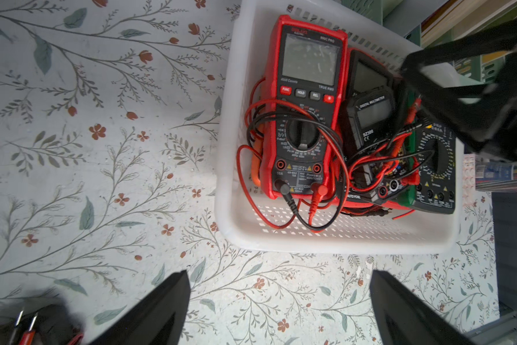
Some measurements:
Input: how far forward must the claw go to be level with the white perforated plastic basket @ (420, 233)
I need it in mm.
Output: Only counting the approach direction, the white perforated plastic basket is forward of the fingertip plane by 161 mm.
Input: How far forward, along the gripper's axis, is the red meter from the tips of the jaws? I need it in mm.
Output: Along the tool axis, the red meter sits beyond the tool tip by 160 mm.
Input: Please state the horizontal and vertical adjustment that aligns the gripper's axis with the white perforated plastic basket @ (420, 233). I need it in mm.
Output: To line the gripper up with the white perforated plastic basket @ (420, 233) in its own frame, it should move 218 mm to the right and 124 mm down.
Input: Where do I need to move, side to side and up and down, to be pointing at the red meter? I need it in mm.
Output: The sideways and vertical offset from the gripper's axis to the red meter is 31 mm to the right and 89 mm up.
